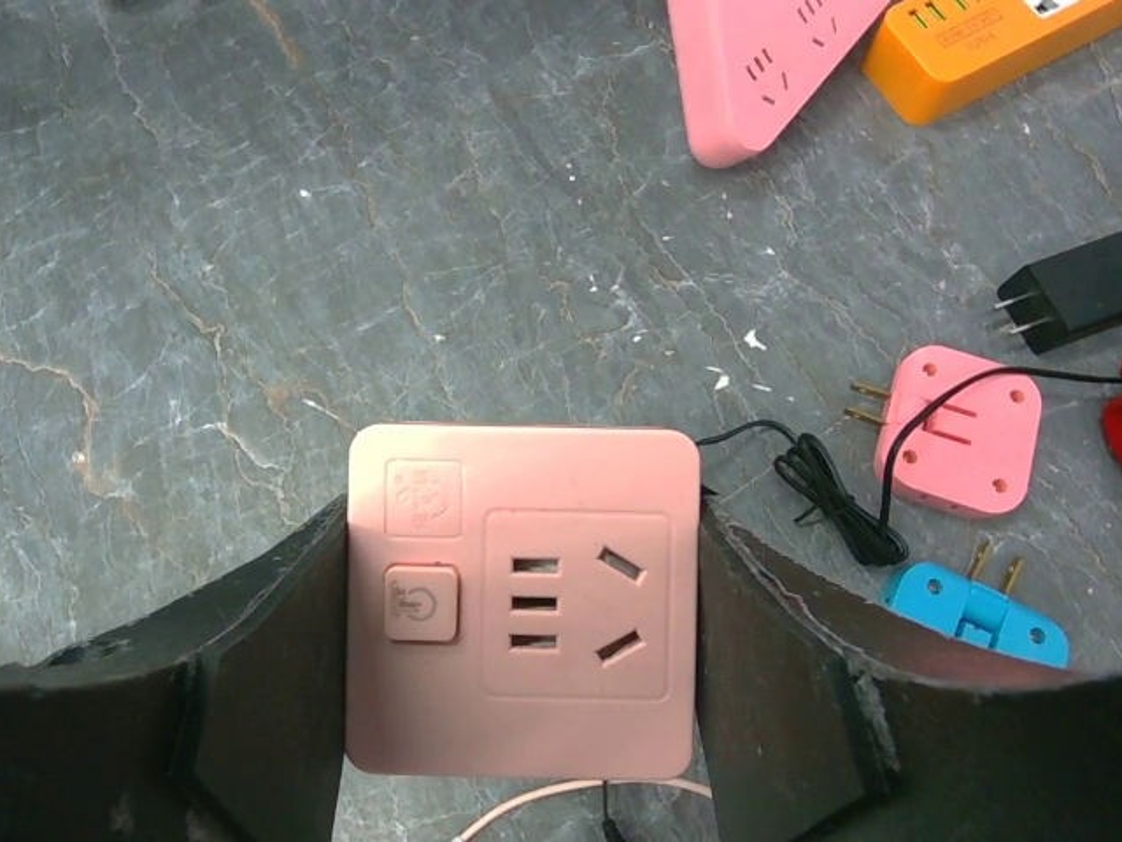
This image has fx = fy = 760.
In a copy of this image mirrored left-to-right, is the pink adapter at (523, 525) to the right or left of the power strip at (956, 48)? -> right
Measuring x from the photo's centre, increasing to the right, is the power strip's horizontal error negative or positive? -> positive
Working left-to-right across the frame, which of the plug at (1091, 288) and the pink adapter gets handled last, the plug or the pink adapter? -> the plug
Starting from the centre of the picture, which direction leads toward the plug, right or left? -> right
